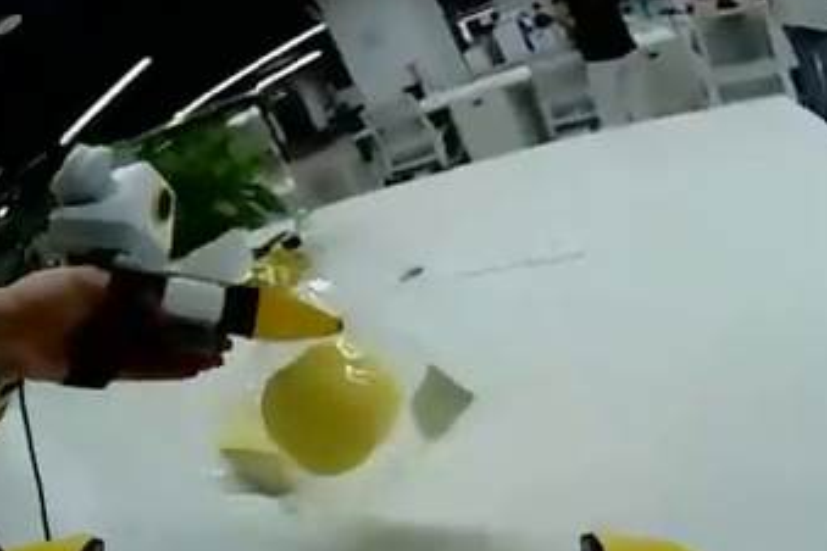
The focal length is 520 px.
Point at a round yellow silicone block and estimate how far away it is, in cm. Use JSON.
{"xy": [328, 410], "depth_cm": 28.6}
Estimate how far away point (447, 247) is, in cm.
76.7
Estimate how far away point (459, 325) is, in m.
0.544
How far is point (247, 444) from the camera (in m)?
0.435
